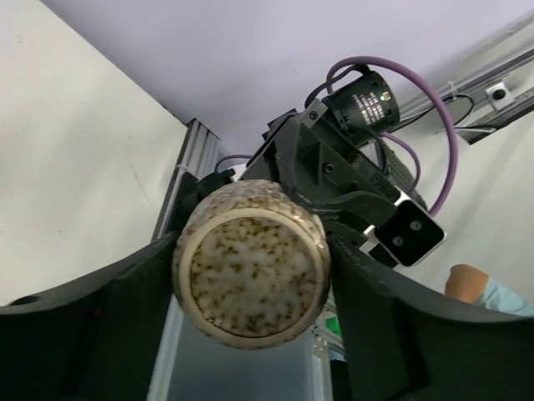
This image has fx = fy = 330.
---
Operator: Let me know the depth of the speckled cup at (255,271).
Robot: 5 inches
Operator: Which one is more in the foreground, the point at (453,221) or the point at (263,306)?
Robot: the point at (263,306)
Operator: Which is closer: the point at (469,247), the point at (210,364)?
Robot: the point at (210,364)
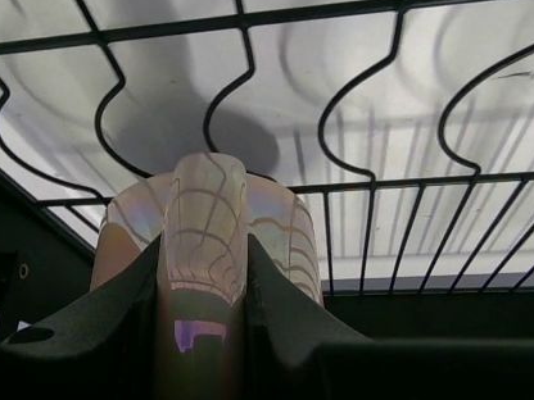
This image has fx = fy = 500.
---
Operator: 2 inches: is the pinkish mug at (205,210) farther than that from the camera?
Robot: yes
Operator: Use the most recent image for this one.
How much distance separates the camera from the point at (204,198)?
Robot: 4 inches
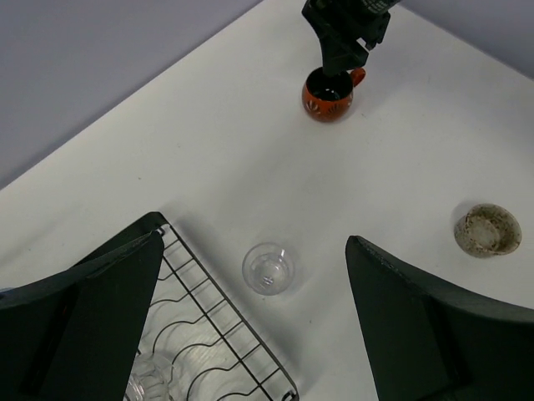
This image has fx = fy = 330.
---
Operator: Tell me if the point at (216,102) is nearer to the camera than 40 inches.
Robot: yes
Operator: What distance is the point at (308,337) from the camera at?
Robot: 17 inches
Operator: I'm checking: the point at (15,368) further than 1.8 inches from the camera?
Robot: yes
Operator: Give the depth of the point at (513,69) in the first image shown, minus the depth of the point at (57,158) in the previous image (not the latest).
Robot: 19 inches
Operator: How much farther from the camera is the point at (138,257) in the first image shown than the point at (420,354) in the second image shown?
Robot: 3 inches
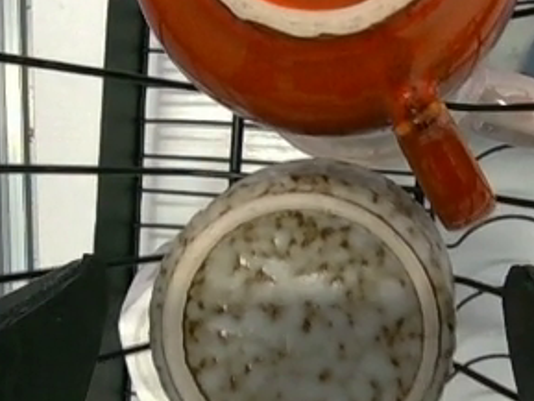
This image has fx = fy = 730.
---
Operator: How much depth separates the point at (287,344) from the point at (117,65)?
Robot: 8 inches
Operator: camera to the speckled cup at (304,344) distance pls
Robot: 6 inches
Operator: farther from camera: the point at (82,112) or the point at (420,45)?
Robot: the point at (82,112)
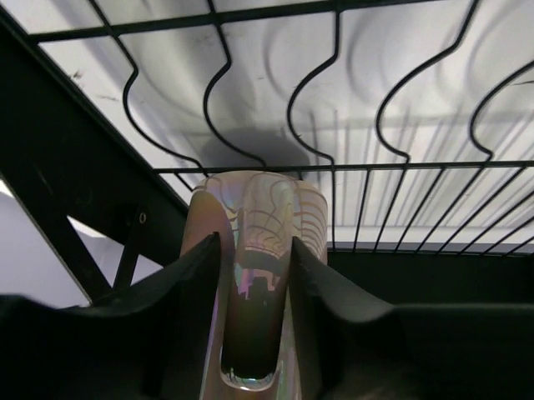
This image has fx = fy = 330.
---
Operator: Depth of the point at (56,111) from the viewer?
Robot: 5 inches
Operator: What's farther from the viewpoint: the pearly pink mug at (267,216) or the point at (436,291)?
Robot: the point at (436,291)
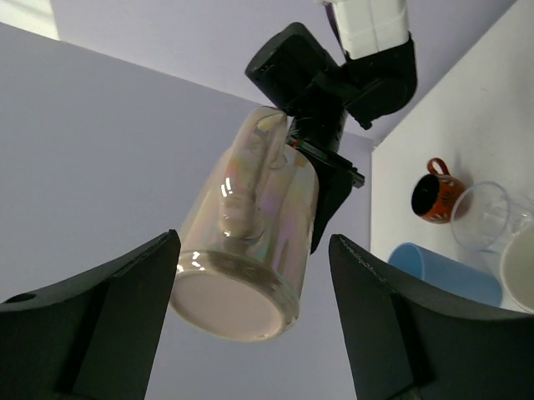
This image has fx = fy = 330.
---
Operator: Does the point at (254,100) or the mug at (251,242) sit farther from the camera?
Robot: the point at (254,100)
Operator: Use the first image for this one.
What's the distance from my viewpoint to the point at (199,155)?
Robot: 31 inches
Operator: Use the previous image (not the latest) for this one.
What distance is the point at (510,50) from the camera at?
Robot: 5 inches
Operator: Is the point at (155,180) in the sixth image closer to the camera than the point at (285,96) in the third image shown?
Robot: no
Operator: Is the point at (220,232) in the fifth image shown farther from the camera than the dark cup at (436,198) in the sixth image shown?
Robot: no
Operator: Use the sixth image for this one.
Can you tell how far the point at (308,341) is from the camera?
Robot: 26 inches
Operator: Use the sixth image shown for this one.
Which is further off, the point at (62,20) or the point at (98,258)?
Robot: the point at (62,20)
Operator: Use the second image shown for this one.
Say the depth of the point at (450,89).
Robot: 7 inches
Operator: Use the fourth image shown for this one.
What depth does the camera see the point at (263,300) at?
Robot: 6 inches
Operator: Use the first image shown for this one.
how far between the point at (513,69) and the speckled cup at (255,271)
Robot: 33 inches
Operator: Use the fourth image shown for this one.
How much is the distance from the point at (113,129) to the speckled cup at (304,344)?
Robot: 9 inches
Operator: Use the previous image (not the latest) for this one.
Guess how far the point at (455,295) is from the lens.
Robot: 10 inches
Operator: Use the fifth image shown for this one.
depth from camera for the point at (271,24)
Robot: 5 inches
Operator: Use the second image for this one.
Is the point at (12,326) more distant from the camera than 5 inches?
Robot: yes
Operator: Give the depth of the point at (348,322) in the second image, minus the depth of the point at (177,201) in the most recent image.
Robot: -16 inches
